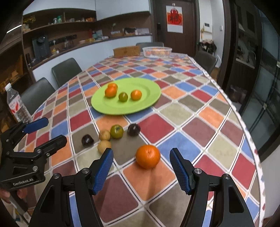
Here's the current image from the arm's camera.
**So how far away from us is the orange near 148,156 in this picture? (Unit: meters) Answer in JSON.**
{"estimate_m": 0.155}

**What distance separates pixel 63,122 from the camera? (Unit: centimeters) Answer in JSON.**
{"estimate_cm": 27.3}

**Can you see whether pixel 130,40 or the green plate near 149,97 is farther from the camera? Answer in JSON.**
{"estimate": "pixel 130,40"}

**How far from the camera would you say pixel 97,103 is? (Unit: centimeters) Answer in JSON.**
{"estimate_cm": 29.5}

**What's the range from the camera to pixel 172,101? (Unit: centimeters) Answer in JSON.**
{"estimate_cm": 30.4}

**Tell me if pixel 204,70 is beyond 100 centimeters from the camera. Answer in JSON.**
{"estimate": false}

